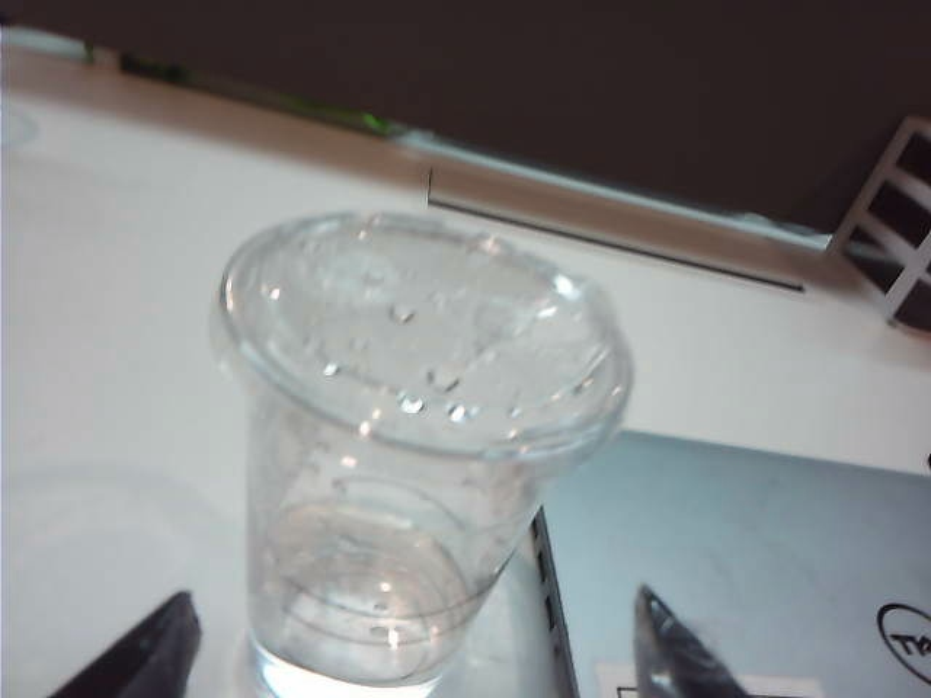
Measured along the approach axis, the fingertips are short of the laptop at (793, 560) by 15 centimetres.
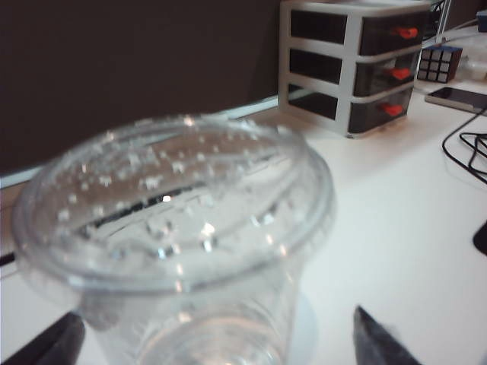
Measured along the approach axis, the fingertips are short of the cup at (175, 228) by 19 centimetres.
